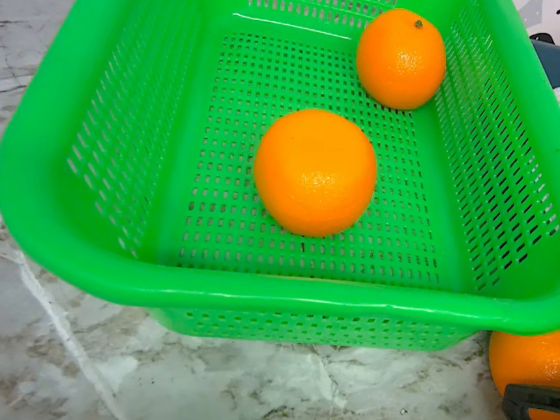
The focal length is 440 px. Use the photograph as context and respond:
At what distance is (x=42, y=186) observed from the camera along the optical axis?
18.0 centimetres

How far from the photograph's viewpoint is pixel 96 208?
21.2cm

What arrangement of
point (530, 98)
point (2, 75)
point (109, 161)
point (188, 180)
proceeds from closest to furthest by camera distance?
point (109, 161) < point (530, 98) < point (188, 180) < point (2, 75)

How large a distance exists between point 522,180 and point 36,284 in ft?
0.90

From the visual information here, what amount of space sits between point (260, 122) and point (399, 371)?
20.2cm

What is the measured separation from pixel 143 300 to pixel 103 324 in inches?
4.01

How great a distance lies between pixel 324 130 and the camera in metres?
0.26

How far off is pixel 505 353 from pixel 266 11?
0.34 metres

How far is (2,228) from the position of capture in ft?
0.93

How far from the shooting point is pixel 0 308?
0.821ft

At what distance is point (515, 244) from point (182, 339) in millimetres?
192

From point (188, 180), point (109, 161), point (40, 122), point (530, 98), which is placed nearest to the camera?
point (40, 122)

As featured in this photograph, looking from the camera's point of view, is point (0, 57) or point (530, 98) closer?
point (530, 98)

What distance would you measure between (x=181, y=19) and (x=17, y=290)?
0.20m

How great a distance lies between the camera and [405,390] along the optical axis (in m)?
0.23

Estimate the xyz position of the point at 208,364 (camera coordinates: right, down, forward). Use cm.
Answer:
(-3.7, 7.8, 23.5)

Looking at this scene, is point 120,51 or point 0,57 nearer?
point 120,51

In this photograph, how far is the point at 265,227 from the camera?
290 millimetres

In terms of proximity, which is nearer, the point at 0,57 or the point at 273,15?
the point at 0,57

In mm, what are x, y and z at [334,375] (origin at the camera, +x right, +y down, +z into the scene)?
(30, 87, 234)

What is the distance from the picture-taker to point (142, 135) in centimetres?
27.0

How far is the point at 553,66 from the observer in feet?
1.20

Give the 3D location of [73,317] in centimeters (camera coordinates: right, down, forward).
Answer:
(-10.6, 5.5, 24.9)
